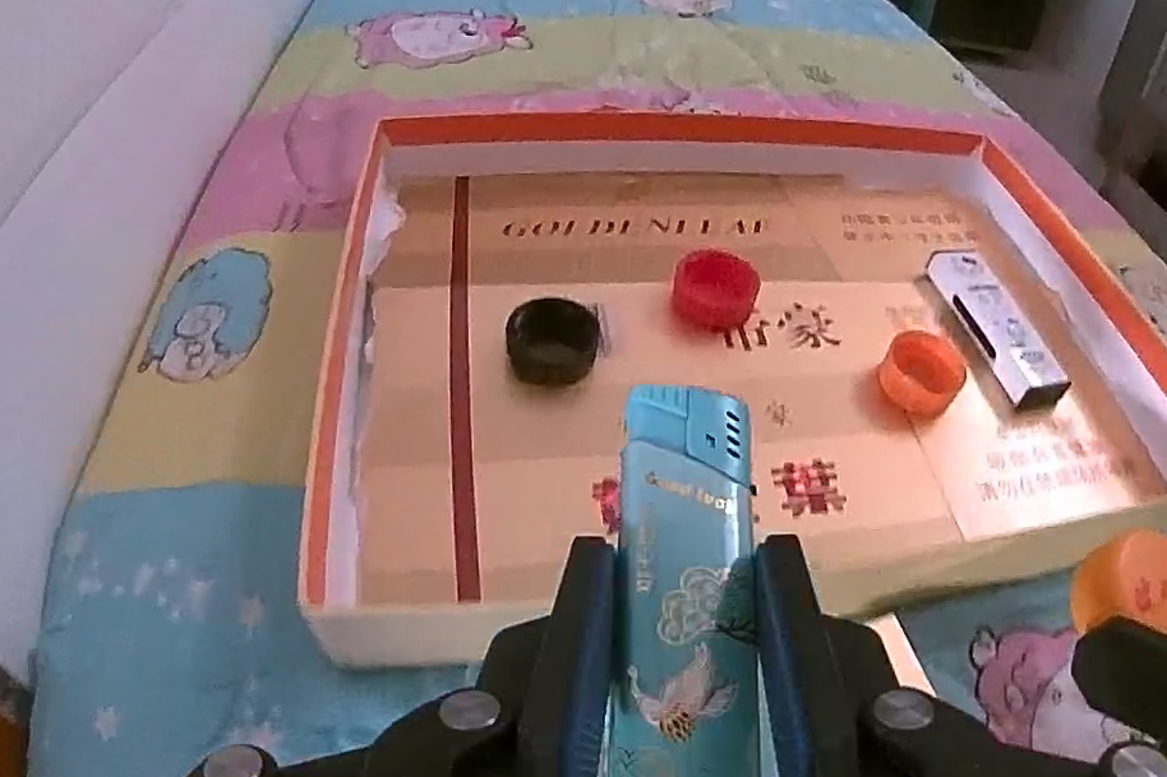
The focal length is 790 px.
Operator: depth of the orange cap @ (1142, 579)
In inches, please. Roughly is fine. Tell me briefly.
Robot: In camera coordinates, the orange cap @ (1142, 579) has a depth of 5 inches.
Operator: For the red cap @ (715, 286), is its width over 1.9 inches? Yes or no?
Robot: no
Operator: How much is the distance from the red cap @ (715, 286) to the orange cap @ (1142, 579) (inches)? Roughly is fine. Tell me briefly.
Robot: A string stretched from the red cap @ (715, 286) to the orange cap @ (1142, 579) would measure 7 inches.
